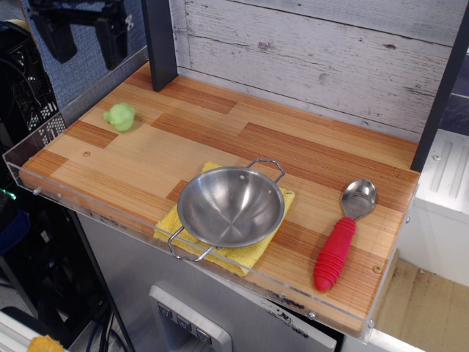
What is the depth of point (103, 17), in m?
0.37
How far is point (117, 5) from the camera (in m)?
0.36
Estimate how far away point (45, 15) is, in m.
0.39
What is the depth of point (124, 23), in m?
0.37
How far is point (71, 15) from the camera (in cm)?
38.7
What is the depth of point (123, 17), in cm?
37.3
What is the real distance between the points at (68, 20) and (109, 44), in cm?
4.8
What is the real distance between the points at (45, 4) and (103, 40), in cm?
6.6
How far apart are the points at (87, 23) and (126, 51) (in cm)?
4.1
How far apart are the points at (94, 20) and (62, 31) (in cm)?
5.1
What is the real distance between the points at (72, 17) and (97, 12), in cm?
2.3
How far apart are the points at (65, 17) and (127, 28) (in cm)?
6.1
